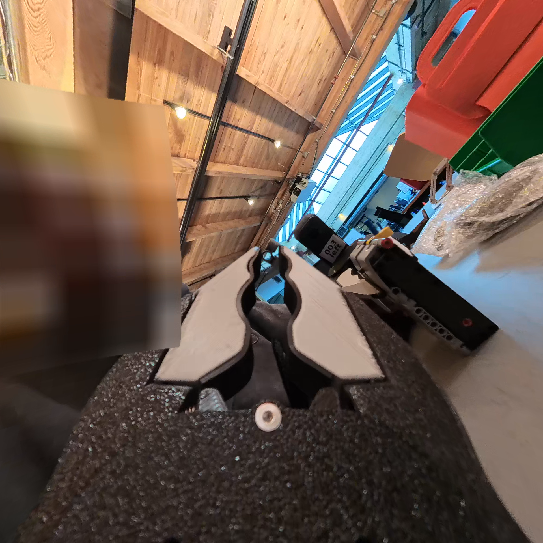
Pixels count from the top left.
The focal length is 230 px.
The additional distance from the camera to pixel (268, 122), beyond pixel (244, 446), is 395.8 cm.
Straight-line distance, pixel (459, 167) to pixel (31, 10): 215.8 cm.
The distance between the lens and pixel (517, 78) is 47.0 cm.
Between pixel (459, 167) and pixel (403, 392), the one that comes first in depth is pixel (403, 392).
